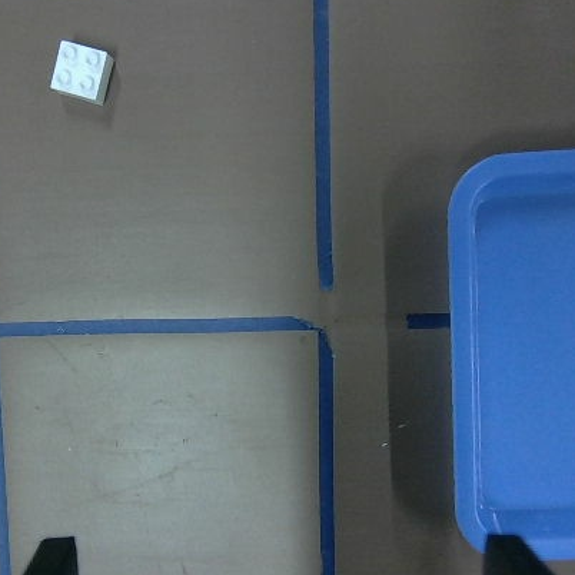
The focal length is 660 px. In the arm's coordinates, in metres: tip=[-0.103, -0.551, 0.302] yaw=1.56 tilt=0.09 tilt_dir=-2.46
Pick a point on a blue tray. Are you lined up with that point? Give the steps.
Blue tray: pixel (567, 241)
Going straight down, the gripper lands at: (279, 365)
Offset right in the image ≈ 0.194 m
Offset up in the image ≈ 0.082 m
Image right, in the arm's axes = (cos(yaw), sin(yaw)) = (cos(1.56), sin(1.56)) = (0.011, 1.000)
Image up, in the arm's axes = (-sin(yaw), cos(yaw)) = (-1.000, 0.011)
Move = offset right * image right + offset up * image up = 0.194 * (0.011, 1.000) + 0.082 * (-1.000, 0.011) = (-0.080, 0.195) m
New position = tip + move = (-0.103, -0.551) + (-0.080, 0.195) = (-0.183, -0.356) m
Length of the move = sqrt((-0.080)^2 + 0.195^2) = 0.211 m
Lined up (within 0.02 m)? 0.211 >= 0.02, so no
